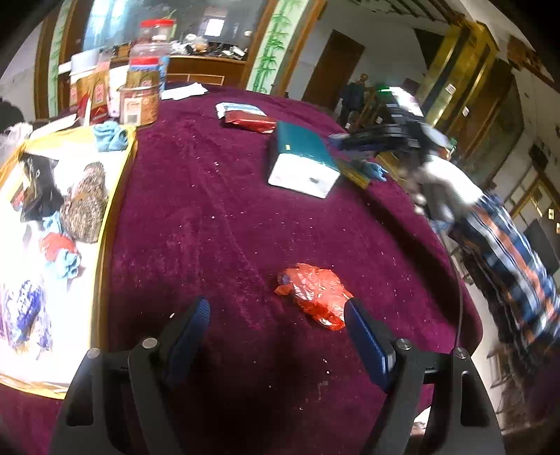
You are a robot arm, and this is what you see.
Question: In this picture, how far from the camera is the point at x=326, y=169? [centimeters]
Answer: about 27.2cm

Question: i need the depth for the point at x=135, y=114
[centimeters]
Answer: about 26.8cm

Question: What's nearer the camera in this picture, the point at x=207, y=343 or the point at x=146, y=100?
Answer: the point at x=207, y=343

